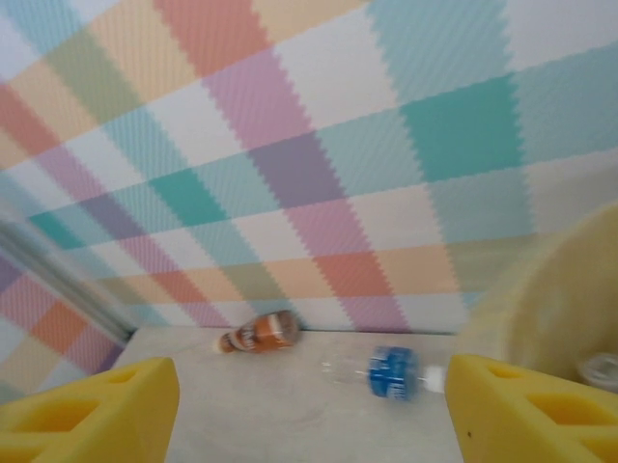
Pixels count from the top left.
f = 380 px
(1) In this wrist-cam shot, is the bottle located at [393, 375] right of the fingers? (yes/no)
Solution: yes
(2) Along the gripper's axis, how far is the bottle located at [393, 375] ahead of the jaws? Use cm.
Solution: 26.5
